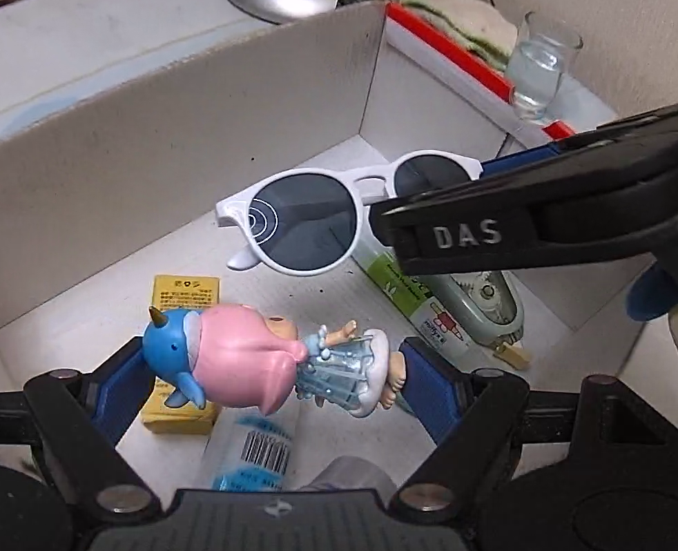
[INFO] the spot at <315, 127> z-depth: 31.1 cm
[INFO] correction-tape dispenser in frame: true
[INFO] pixel of the pink figurine: <244, 369>
